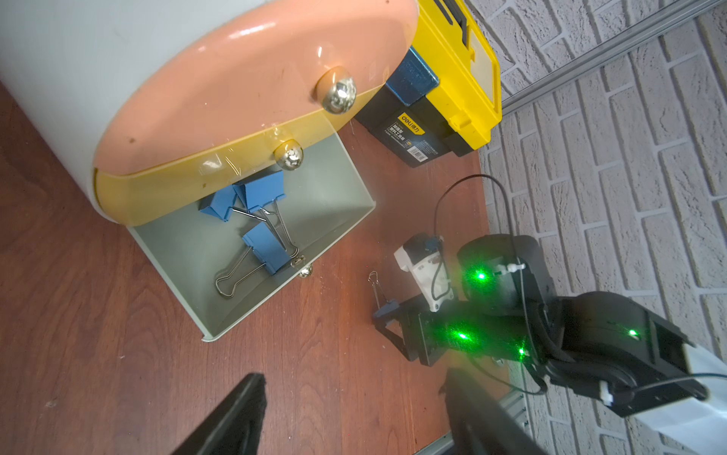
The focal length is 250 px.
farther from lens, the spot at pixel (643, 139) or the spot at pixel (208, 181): The spot at pixel (643, 139).
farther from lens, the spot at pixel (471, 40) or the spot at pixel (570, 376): The spot at pixel (471, 40).
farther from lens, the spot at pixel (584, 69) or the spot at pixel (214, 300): The spot at pixel (584, 69).
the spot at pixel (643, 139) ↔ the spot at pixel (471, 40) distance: 18.3 inches.
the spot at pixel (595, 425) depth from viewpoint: 21.8 inches.
